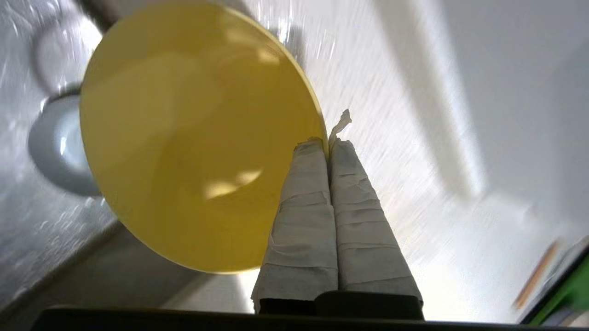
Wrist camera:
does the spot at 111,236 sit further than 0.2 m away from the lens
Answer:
yep
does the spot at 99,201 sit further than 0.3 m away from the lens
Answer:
yep
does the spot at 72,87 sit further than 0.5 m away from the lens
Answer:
nope
